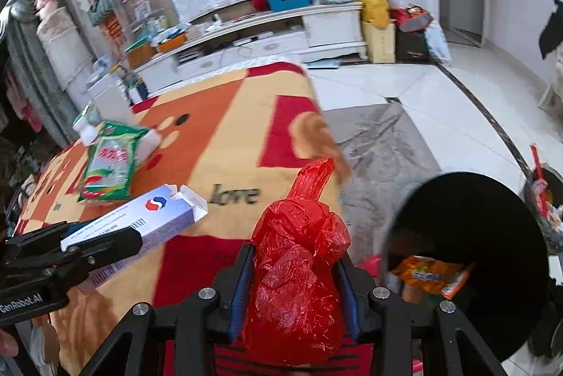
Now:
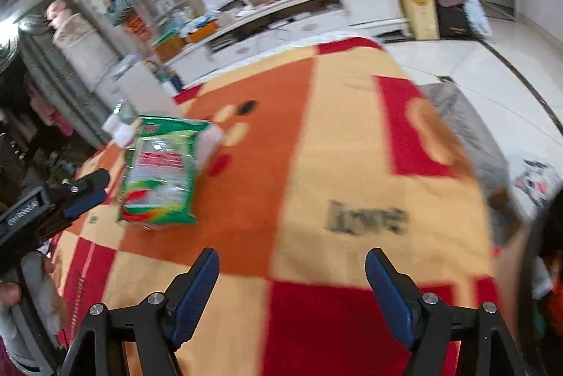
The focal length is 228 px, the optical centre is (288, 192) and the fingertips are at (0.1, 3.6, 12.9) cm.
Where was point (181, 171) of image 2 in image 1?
[125, 163]
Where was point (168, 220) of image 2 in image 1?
[112, 196]
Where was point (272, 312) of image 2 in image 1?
[166, 256]
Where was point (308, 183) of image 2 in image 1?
[205, 173]
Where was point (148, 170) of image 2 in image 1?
[104, 161]
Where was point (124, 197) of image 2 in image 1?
[85, 181]
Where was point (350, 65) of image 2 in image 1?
[266, 86]
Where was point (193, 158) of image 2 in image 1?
[134, 154]
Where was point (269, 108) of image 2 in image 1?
[197, 120]
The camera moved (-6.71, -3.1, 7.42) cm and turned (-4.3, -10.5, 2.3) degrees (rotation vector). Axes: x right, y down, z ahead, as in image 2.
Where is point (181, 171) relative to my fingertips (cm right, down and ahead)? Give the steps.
Same point in image 1: (125, 163)
Lens distortion: too large to triangulate
Estimated depth ~ 21.3 cm
Right of the camera ~ -10.9 cm
Down from the camera ~ -2.1 cm
Offset = (right, down, depth) - fingertips = (-10.9, -2.1, 21.3) - (0.1, 3.6, 12.9) = (-11.0, -5.7, 8.4) cm
Between the fingers? no
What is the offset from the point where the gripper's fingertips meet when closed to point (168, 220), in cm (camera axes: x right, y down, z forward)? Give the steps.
Same point in image 1: (112, 196)
Lens distortion: large, but it has little effect on this depth
Without the rotation = (112, 196) rotated by (4.3, 10.5, -2.3) degrees = (171, 185)
Parallax in y = 185 - 220 = -35 px
Pixels from centre = 185 - 192 = -7 px
Depth = (focal length * move down - pixels from centre * move ahead) / parallax = (228 * (-3.1) - (-7) * 7.42) / (-35) = (-706.8 - (-51.94)) / (-35) = -654.86 / (-35) = 18.7 cm
Right of the camera ~ -11.0 cm
Down from the camera ~ 2.6 cm
Offset = (right, down, depth) - fingertips = (-11.0, 2.6, 18.7) - (0.1, 3.6, 12.9) = (-11.1, -1.0, 5.8) cm
Between the fingers? no
